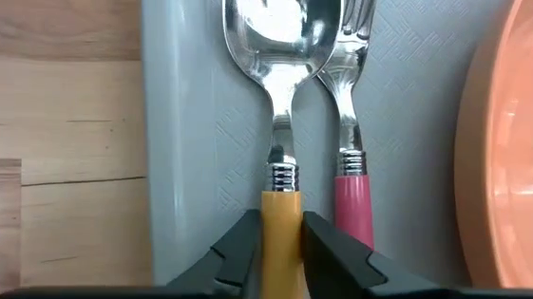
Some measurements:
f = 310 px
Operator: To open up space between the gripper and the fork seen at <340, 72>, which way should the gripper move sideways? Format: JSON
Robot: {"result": "left"}
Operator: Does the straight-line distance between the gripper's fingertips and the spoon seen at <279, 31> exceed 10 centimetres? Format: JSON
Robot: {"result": false}
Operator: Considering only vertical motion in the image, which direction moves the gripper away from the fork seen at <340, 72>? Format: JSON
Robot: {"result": "down"}
